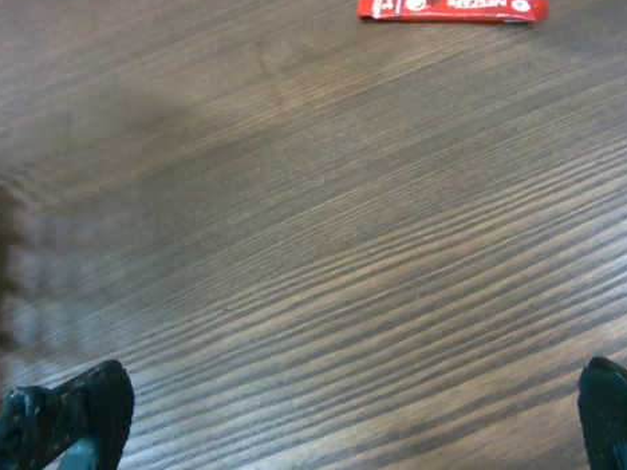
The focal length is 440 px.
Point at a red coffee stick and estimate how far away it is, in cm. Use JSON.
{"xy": [482, 8], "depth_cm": 35.1}
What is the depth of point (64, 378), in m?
0.243
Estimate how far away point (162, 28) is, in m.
0.402
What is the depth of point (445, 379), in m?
0.220
